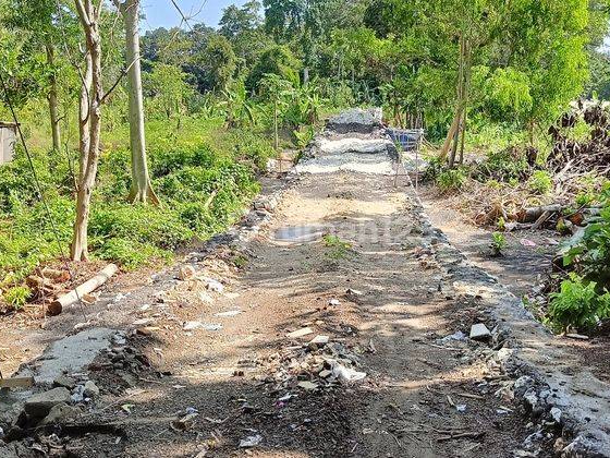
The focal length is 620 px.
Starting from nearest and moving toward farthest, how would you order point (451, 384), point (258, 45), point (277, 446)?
1. point (277, 446)
2. point (451, 384)
3. point (258, 45)

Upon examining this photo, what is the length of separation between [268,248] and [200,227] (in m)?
1.84

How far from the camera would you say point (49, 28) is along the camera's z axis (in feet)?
47.2

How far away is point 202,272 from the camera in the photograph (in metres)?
8.47

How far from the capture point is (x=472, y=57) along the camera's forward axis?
56.6 feet

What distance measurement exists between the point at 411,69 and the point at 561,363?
66.9 ft

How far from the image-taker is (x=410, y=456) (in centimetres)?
387

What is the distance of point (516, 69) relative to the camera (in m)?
17.0

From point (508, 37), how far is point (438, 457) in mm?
15469

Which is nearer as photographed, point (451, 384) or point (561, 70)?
point (451, 384)

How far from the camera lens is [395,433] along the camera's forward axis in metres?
4.15

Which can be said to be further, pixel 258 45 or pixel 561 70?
pixel 258 45

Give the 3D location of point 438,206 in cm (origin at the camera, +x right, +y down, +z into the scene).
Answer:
(327, -55, 1509)

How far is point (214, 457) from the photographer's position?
385 centimetres

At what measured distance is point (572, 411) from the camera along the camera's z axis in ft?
12.6

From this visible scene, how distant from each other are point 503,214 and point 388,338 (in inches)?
292

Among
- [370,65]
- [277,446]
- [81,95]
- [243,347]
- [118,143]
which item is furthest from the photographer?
[370,65]

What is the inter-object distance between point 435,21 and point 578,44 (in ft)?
13.0

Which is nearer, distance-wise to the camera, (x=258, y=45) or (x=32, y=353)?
(x=32, y=353)

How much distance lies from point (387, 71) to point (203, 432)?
105ft

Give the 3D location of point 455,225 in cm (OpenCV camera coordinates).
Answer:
(322, -8, 1312)

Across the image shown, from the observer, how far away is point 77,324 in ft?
24.1

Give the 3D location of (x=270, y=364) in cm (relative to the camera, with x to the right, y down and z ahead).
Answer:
(-29, 116, 533)
